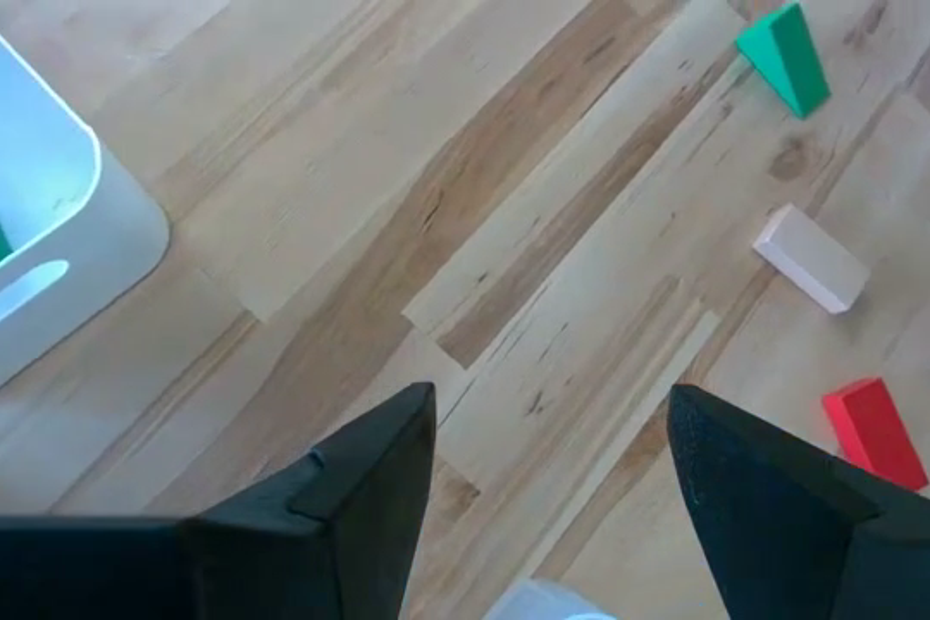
Q1. If the items were listed from top to bottom as they appear in the image, would the pale wooden block at (x=794, y=243) come before the green block at (x=775, y=45)?
A1. no

Q2. A horizontal line sweeps down the photo from the top edge. Which of the pale wooden block at (x=794, y=243) or the green block at (x=775, y=45) does it touch first?
A2. the green block

Q3. With columns numbered from the left edge, is the column shift that would bring the pale wooden block at (x=794, y=243) to the centre negative or positive?
A3. negative

Q4. The white bin at (x=83, y=221) never gets reached by a sideways scan starting at the image centre if the scan goes which way, right or left?
A4. right

Q5. In a left-right flipped copy of this image, is the green block at (x=775, y=45) to the right or left of the gripper?
A5. left

